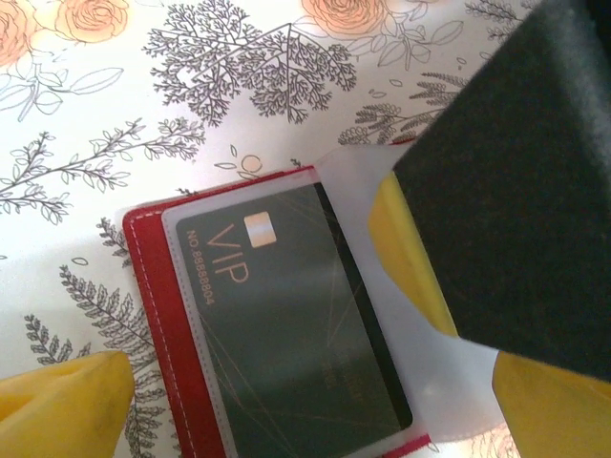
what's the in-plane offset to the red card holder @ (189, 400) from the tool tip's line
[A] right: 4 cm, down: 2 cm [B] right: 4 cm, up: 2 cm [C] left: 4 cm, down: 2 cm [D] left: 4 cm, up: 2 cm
[C] left: 4 cm, down: 2 cm
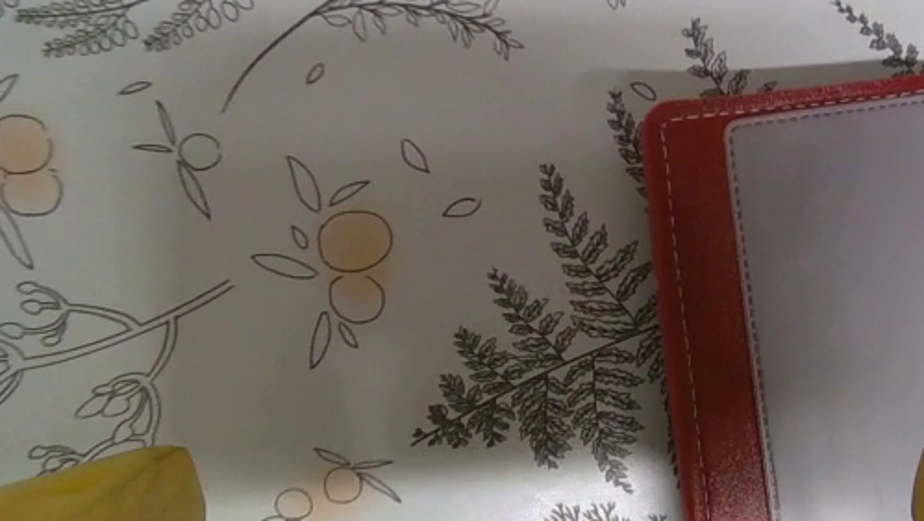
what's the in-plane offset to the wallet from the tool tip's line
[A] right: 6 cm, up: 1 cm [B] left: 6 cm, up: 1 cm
[A] right: 6 cm, up: 1 cm
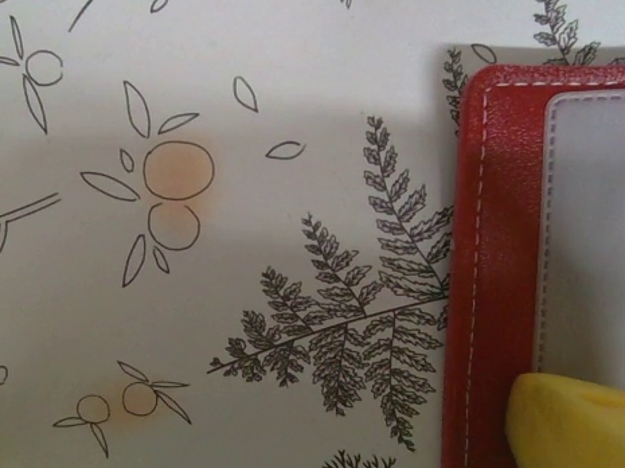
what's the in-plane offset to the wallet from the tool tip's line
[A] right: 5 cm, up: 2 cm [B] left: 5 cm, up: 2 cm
[A] right: 5 cm, up: 2 cm
